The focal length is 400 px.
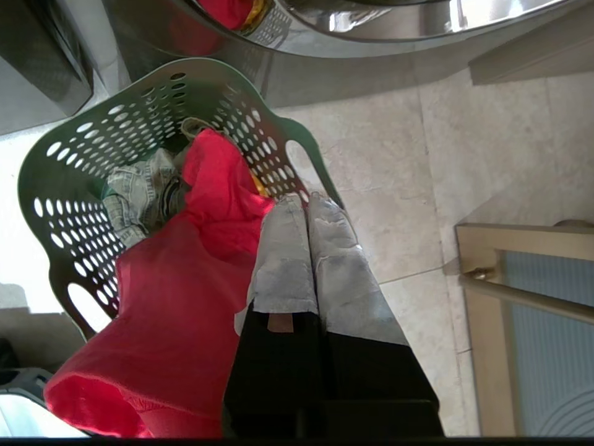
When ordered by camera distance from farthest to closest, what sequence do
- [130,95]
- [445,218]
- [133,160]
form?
[445,218]
[133,160]
[130,95]

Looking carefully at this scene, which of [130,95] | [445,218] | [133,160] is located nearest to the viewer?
[130,95]

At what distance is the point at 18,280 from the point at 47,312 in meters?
0.074

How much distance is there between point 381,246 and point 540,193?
449 millimetres

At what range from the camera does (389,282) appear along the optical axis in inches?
35.00

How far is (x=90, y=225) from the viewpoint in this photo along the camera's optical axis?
56.4 cm

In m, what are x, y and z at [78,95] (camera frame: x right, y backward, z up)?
(-0.333, -0.586, 0.195)

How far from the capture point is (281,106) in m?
0.769

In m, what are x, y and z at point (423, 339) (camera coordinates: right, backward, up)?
(0.285, -0.921, -0.263)

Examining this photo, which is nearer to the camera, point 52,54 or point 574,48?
point 52,54

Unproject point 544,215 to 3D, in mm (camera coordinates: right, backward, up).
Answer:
(607, -1015, 17)

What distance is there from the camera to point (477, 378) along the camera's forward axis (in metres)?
0.954

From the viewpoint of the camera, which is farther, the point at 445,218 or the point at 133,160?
the point at 445,218

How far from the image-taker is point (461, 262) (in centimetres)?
93.3

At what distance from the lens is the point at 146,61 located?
0.415m

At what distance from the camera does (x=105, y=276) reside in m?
0.500

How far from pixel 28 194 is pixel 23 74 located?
0.505 feet

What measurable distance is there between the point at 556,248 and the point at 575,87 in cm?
57.7

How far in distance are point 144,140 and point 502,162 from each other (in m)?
0.808

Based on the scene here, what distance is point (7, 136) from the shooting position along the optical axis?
24.06 inches

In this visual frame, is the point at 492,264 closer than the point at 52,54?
No

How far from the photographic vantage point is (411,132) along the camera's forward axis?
894 millimetres

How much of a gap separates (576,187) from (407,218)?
0.492m
